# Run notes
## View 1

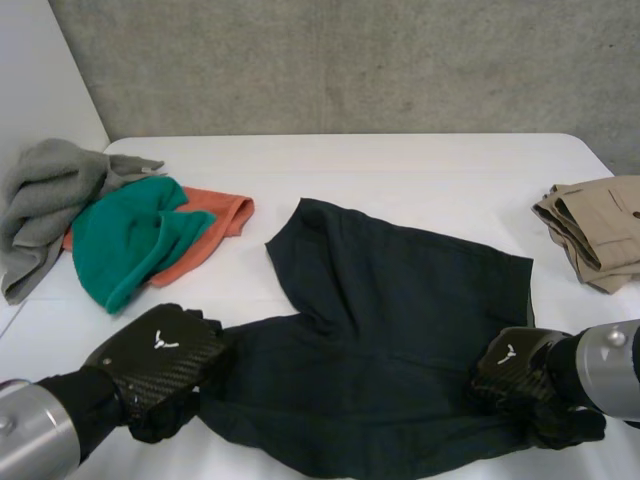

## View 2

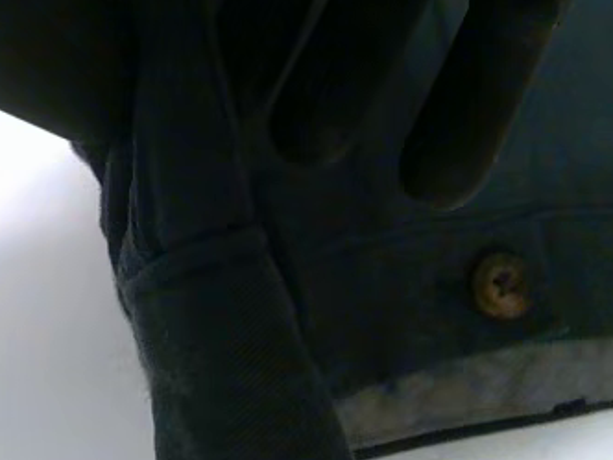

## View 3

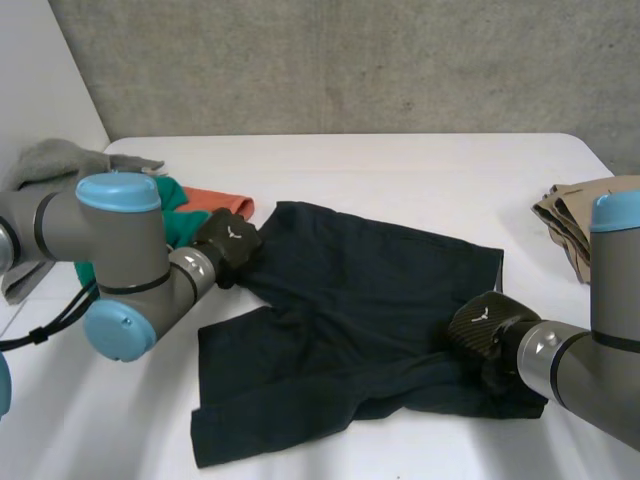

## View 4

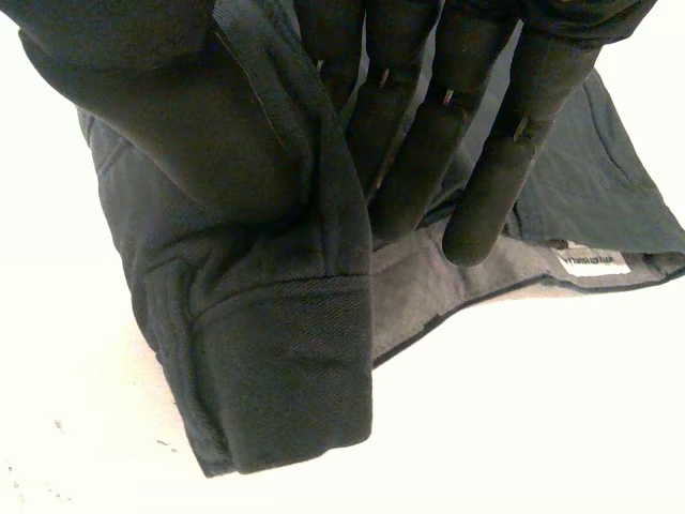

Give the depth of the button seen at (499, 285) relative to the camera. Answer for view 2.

Around 22.3cm.

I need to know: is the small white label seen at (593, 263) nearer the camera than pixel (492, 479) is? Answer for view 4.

no

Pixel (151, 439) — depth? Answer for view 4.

Looks like 14.1cm.

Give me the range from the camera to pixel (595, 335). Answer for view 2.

That's 22.5cm.

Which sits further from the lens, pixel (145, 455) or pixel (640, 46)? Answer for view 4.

pixel (640, 46)

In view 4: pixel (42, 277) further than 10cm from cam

yes

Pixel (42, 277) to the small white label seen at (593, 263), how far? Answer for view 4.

It comes to 26.4cm.

